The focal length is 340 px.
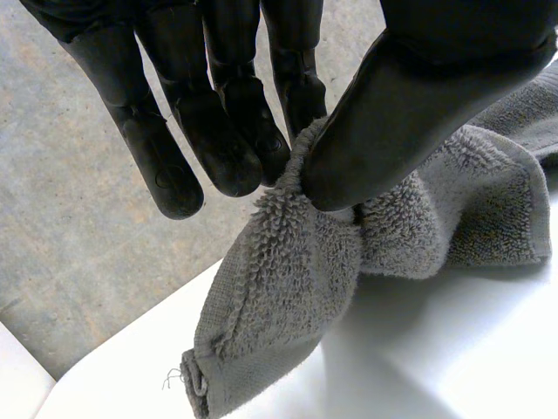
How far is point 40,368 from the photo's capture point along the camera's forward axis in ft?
1.74

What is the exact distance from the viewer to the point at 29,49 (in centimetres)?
52.0

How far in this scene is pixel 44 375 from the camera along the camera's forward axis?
525 mm

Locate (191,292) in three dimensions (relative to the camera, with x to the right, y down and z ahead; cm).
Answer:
(-14.5, 13.2, 56.2)

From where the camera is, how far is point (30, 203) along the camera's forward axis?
0.53 meters

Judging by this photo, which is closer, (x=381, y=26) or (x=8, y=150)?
(x=8, y=150)

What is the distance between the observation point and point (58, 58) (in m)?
0.53

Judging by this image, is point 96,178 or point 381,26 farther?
point 381,26

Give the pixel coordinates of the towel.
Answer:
(289, 289)

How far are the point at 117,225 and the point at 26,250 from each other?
0.14m

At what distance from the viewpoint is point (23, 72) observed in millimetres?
519

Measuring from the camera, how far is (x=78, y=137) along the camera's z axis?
547mm

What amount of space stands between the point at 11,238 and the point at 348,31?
703mm

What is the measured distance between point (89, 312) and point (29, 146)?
0.928ft

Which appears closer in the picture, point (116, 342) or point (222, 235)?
point (116, 342)

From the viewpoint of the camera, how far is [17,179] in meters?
0.53

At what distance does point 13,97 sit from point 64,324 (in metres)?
0.36

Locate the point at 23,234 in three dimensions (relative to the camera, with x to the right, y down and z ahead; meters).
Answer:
(-0.401, 0.034, 0.532)
